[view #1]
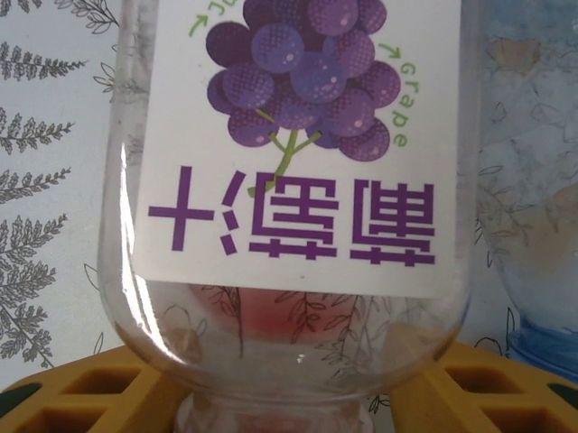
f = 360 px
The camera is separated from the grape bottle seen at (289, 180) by 0.058 m.
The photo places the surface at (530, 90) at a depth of 0.104 m.
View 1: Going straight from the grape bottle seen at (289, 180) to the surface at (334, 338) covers 0.028 m.
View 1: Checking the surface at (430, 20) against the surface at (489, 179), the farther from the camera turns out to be the surface at (489, 179).
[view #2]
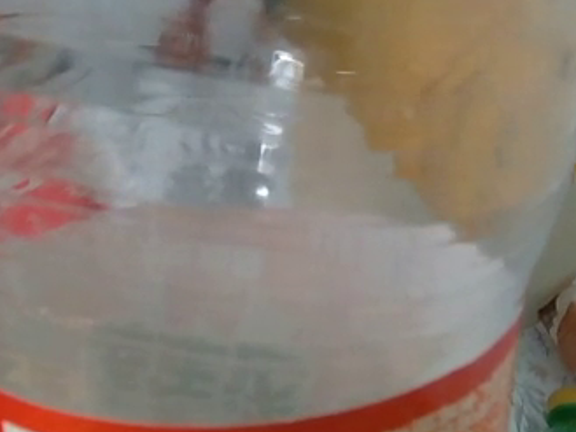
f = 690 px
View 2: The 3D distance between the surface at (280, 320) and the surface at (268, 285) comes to 0.003 m.
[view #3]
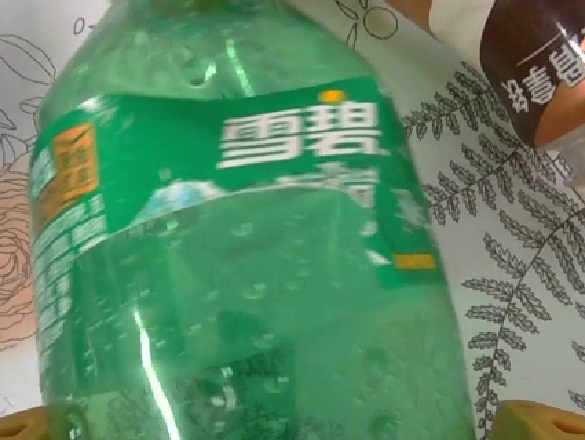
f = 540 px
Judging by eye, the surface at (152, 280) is 0.062 m from the camera.
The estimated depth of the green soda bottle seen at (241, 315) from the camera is 0.062 m.
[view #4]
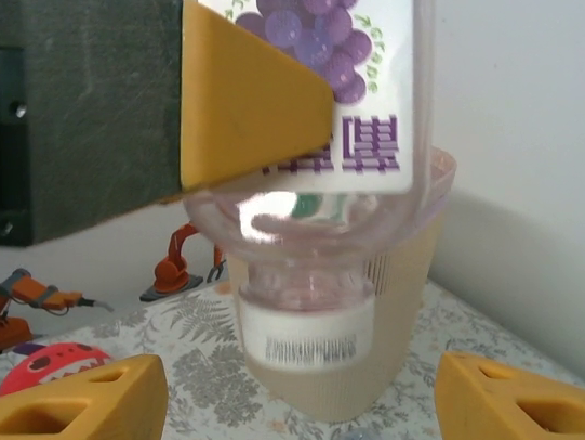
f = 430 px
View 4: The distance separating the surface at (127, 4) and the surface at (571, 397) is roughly 0.102 m.
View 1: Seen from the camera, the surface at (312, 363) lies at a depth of 0.062 m.
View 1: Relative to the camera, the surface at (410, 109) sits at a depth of 0.060 m.
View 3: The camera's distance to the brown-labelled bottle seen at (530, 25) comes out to 0.090 m.
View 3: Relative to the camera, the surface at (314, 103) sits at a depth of 0.073 m.
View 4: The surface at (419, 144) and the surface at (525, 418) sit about 0.064 m from each other.
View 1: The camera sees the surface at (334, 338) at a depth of 0.061 m.
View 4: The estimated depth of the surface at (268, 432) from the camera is 0.515 m.
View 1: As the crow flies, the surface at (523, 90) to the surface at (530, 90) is 0.002 m.
